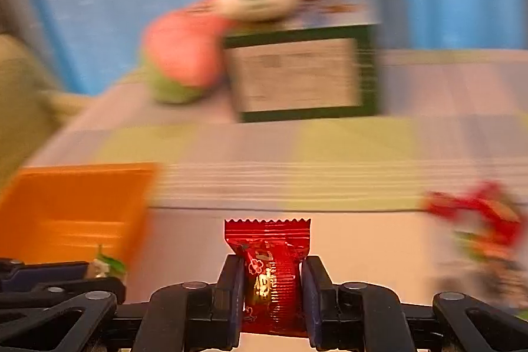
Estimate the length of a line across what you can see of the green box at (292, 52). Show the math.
True size ≈ 19.6 cm
Opposite edges: (224, 56), (375, 48)
Size in the image = √((375 - 224)² + (56 - 48)²) = 151 px
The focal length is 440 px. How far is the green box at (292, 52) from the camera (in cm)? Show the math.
Distance = focal length · true size / size in the image = 440 · 19.6 / 151 = 57.1 cm
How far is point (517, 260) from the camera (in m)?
0.34
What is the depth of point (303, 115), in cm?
59.7
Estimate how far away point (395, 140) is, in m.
0.53
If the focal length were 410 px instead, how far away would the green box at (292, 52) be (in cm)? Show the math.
Distance = focal length · true size / size in the image = 410 · 19.6 / 151 = 53.2 cm
